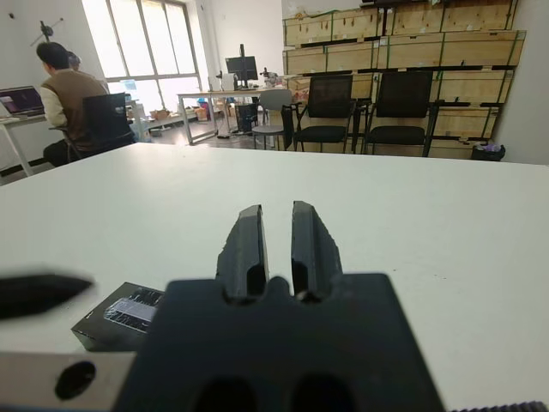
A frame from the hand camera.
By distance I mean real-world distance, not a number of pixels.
How far is it from pixel (454, 215) over to pixel (417, 177)? about 0.14 m
Need depth of pixel (454, 215) from the camera. about 0.35 m
Which one is closer to the lens, pixel (417, 177) or pixel (45, 132), in this image? pixel (417, 177)
From this vantage point, how far off is pixel (203, 50)? about 4.51 m
